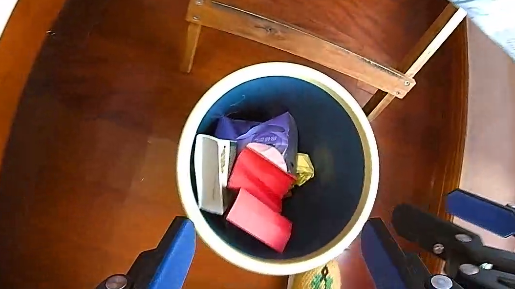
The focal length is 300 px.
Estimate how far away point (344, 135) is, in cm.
40.3
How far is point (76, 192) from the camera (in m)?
0.488
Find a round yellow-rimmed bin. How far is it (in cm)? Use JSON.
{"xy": [328, 211], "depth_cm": 41.5}
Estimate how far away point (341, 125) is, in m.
0.400
